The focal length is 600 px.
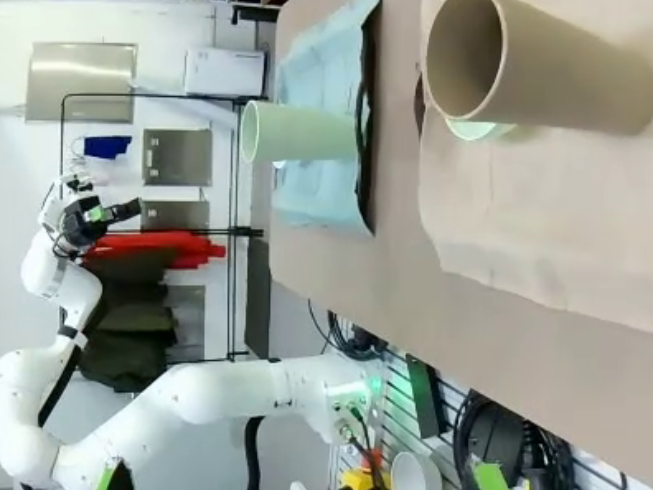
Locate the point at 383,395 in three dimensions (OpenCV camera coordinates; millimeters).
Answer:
(108, 278, 1089)

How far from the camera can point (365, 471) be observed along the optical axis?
3.441 feet

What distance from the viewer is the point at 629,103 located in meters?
0.366

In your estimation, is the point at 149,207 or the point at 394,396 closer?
the point at 394,396

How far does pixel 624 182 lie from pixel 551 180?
0.266 ft

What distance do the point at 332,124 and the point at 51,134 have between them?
12.321 ft

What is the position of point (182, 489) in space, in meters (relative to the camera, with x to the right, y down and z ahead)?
(-1.185, 2.002, 4.552)

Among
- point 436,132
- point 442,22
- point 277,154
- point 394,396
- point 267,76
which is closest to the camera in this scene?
point 442,22

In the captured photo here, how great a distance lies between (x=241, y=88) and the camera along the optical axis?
4332mm

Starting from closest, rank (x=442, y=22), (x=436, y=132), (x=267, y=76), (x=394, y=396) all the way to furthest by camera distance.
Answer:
1. (x=442, y=22)
2. (x=436, y=132)
3. (x=394, y=396)
4. (x=267, y=76)

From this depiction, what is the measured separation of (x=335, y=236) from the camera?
946 millimetres

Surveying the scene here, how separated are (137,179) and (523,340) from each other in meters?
4.074

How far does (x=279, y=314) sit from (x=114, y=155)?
1.678 m

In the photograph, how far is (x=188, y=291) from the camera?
176.59 inches

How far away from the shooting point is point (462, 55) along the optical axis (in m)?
0.386

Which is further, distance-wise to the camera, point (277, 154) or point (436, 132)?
point (277, 154)

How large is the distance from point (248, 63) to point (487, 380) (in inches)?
160.53

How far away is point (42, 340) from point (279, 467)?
1.989m

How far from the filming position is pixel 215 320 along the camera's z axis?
458.6cm

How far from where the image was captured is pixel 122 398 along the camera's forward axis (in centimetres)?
437.6

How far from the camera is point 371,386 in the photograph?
111.6 cm

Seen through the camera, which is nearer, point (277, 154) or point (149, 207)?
point (277, 154)

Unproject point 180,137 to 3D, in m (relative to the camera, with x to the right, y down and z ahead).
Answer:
(-1.079, -0.815, 4.352)
